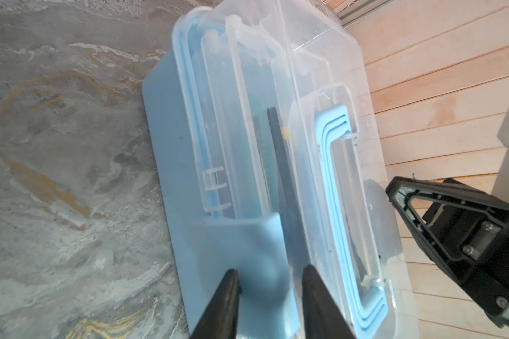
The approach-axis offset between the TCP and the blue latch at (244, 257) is 0.005 meters.
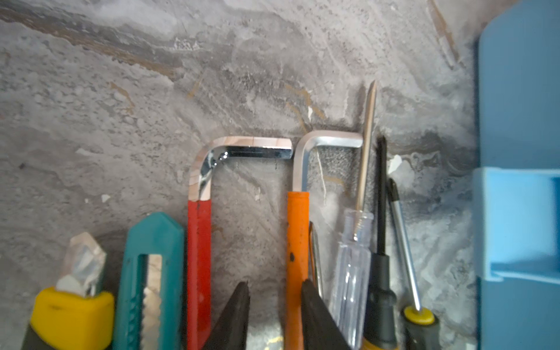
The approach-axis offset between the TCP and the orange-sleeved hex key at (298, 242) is 0.014 meters.
